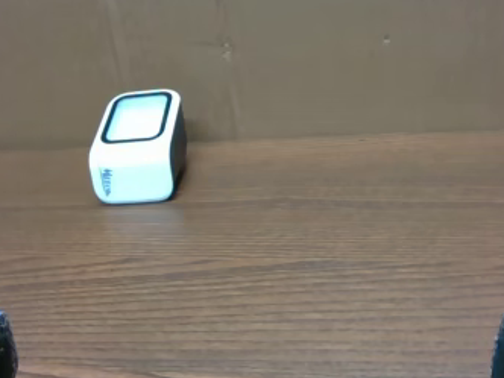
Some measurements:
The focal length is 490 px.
**Which way should the end effector shift to line up with the small white box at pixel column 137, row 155, left or right?**
Left

**How much approach distance remains between the fingertips and the small white box, in centimeters? Round it.**
Approx. 40 centimeters

